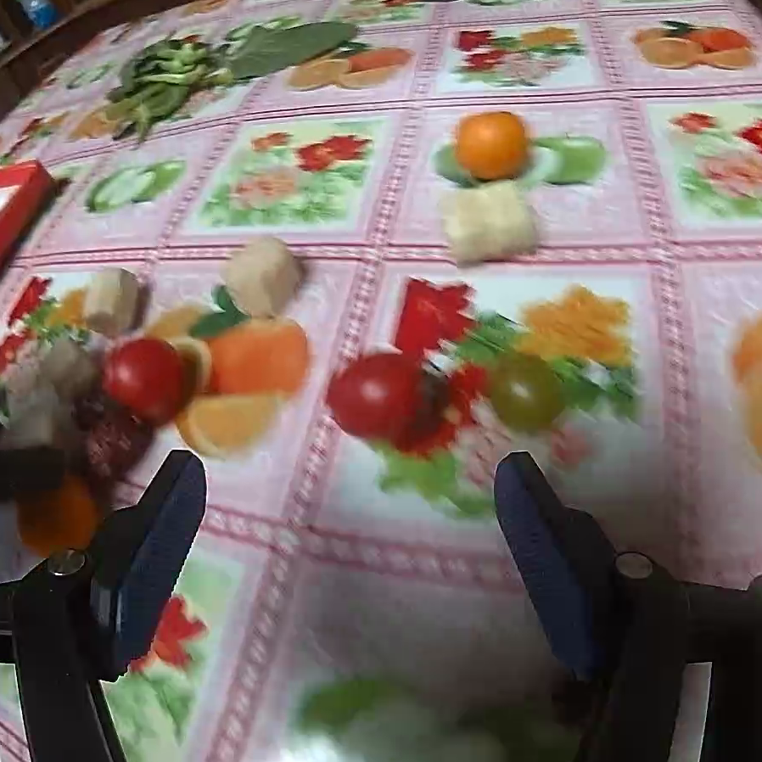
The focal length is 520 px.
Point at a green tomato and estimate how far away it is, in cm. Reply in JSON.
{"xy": [524, 391], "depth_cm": 14.8}
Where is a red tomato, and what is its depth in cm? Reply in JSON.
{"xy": [142, 372], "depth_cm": 18.4}
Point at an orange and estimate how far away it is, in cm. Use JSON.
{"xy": [491, 142], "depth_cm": 21.0}
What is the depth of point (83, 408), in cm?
19.6
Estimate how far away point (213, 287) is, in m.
0.24
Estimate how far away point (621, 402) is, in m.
0.15
